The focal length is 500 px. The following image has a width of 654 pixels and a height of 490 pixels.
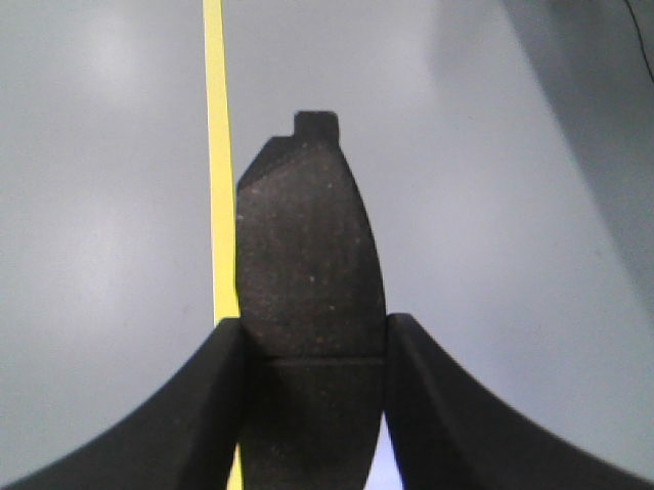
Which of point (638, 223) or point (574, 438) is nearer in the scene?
point (574, 438)

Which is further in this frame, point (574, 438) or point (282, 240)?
point (574, 438)

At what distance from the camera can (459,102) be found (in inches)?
60.06

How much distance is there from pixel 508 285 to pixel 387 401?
3.956 feet

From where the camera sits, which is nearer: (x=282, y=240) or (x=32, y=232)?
(x=282, y=240)

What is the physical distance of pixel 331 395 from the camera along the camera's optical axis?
11.9 cm

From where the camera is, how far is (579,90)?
162.6 cm

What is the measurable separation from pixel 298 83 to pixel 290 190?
4.714 ft

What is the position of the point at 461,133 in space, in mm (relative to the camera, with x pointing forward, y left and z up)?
(1467, -389, 325)

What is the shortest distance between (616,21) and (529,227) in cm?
105.4

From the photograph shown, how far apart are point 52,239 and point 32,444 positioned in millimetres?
432

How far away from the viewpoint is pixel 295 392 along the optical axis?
0.391 feet

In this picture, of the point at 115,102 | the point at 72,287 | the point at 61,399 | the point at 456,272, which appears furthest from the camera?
the point at 115,102

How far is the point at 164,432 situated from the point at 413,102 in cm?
152.2

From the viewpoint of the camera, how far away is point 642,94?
1.66 meters

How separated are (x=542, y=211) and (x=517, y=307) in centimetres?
31.0

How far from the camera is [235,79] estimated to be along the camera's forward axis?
1444 millimetres

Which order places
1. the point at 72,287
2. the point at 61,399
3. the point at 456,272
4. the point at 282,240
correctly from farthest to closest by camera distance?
the point at 456,272 > the point at 72,287 > the point at 61,399 > the point at 282,240

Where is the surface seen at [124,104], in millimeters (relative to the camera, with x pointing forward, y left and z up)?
(1340, 547, 379)

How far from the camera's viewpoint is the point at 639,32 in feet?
5.98

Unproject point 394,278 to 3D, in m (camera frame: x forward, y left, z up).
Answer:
(1.208, -0.160, -0.080)

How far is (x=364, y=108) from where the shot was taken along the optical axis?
4.788 feet

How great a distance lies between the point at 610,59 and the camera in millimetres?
1725
